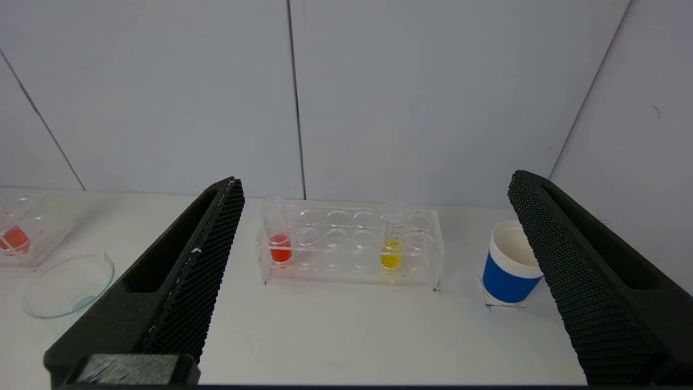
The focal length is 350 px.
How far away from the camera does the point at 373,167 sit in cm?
56.6

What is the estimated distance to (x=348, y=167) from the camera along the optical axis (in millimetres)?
569

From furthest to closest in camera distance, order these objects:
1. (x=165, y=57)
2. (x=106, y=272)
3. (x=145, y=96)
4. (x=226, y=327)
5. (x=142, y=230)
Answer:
(x=142, y=230) > (x=145, y=96) > (x=165, y=57) > (x=226, y=327) > (x=106, y=272)

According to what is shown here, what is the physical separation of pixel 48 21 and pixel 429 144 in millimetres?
533

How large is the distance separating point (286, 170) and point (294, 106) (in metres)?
0.116

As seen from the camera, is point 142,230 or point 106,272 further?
point 142,230

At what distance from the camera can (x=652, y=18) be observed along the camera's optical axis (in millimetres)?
374

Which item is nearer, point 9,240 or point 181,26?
point 181,26

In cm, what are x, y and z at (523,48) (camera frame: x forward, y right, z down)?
(43.9, 21.9, -19.0)

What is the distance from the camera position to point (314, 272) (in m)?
0.484

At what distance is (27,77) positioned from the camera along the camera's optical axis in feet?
1.631

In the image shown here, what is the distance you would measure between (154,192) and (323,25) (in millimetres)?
421

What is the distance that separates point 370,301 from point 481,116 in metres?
0.302

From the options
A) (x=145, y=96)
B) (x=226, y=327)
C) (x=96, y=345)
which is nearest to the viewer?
(x=96, y=345)

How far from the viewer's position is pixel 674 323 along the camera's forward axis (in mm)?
67

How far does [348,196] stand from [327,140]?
4.54 inches

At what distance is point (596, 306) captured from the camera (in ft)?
0.258

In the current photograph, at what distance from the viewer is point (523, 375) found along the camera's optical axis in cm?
38.9

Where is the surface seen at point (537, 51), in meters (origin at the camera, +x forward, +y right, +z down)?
(0.441, 0.237, -0.187)

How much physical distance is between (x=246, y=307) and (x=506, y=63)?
458 millimetres

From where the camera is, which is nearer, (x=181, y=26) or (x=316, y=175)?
(x=181, y=26)

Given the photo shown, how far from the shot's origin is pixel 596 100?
0.455 m

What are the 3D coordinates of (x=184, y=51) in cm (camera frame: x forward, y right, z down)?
(46.3, -21.7, -19.5)
